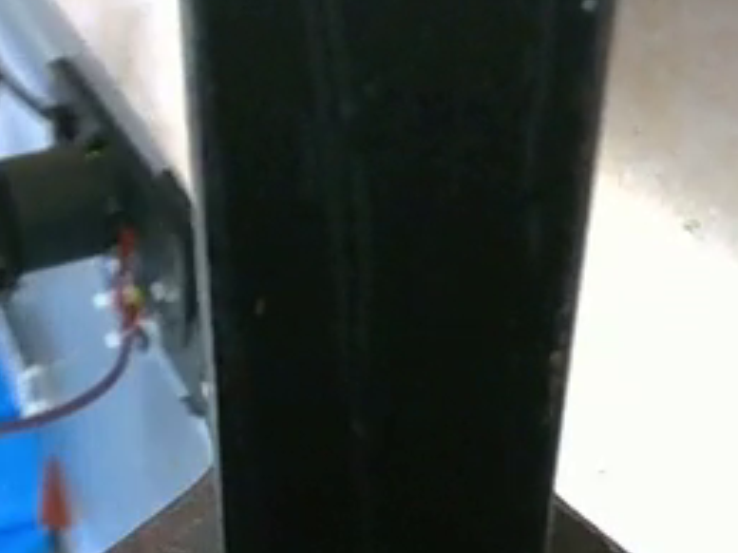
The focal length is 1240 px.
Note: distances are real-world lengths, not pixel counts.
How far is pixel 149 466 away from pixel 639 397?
0.531 meters

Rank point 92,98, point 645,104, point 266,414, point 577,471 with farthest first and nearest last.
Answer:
point 92,98
point 577,471
point 645,104
point 266,414

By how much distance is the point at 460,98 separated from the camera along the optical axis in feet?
0.198

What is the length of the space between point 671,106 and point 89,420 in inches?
28.72

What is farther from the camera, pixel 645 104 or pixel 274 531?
pixel 645 104

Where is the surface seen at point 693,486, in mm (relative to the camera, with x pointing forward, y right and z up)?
(306, 81, -52)

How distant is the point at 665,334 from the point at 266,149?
0.249 metres

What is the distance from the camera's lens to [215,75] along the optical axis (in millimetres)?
61

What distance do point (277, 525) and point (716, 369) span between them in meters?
0.231

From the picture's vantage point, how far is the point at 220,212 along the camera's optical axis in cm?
6.4

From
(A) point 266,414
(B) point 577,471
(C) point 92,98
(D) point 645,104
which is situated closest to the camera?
(A) point 266,414

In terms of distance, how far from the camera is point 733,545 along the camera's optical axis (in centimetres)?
29.9

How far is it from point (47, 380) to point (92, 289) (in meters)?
0.229

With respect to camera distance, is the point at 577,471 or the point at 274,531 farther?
the point at 577,471

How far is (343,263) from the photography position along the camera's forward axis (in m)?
0.065

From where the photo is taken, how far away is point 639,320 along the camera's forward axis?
306 millimetres

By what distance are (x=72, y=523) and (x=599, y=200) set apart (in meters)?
0.912

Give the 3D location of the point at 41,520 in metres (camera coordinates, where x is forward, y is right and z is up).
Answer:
(1.131, -0.295, -0.219)

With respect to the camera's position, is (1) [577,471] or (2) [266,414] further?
(1) [577,471]

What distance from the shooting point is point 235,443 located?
7.0cm

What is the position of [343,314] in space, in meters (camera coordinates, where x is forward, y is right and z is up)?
(0.067, -0.001, -0.002)

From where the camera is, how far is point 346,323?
67 mm

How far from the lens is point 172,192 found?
61.4 centimetres
